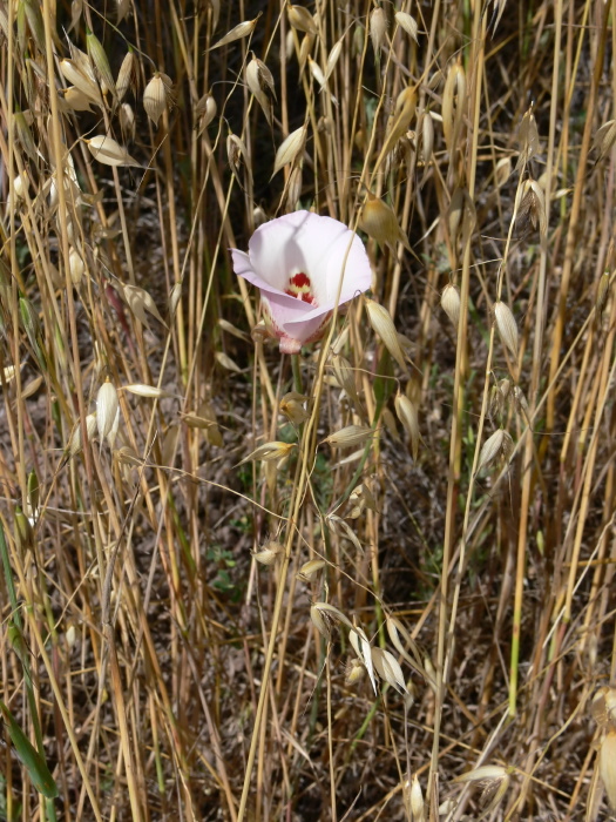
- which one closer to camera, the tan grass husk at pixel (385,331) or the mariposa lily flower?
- the tan grass husk
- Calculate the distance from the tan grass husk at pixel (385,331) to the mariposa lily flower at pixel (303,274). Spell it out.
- seven centimetres
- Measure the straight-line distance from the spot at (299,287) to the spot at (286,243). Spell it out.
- two centimetres
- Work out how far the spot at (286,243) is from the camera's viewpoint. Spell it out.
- forty-one centimetres
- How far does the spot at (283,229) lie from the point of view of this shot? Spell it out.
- forty-one centimetres
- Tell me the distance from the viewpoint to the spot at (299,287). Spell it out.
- forty-three centimetres
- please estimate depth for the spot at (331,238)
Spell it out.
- forty-one centimetres
